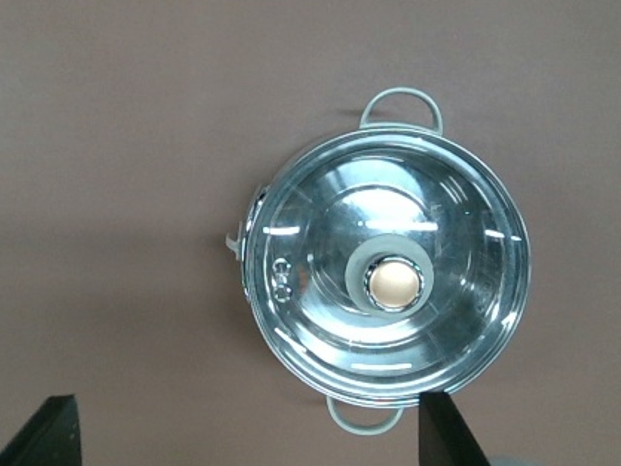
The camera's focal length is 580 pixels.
I'd like the distance from the camera to the pot near (381, 266). Report lengths in mm. Roughly is fine. Reply in plain English.
443 mm from the camera.

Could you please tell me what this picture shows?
It shows a pot with a transparent lid and two loop handles on a plain brown surface, seen from above with dark gripper fingers at the bottom edge.

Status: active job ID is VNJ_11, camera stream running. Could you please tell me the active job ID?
VNJ_11

Find the depth of the spot at pixel (167, 163). Report lengths in mm. Roughly is fine. Reply in plain English.
Close to 613 mm.

How far is the spot at pixel (152, 25) from me, looking through this camera in mm? Roughly is fine. Reply in plain English.
Maybe 594 mm.

Tell me the distance between the camera and the spot at pixel (514, 396). Report lengths in mm. Roughly is fine. Reply in plain English.
That's 646 mm.

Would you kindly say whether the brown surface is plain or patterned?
The brown surface looks plain, with no printed pattern.

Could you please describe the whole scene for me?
A round, shiny pot with a clear lid, a pale round knob and pale green-grey loop handles sits on a brown surface. Bright reflections show on the lid, and a soft shadow falls to the left. Two dark gripper fingers reach in from the bottom edge of the view.

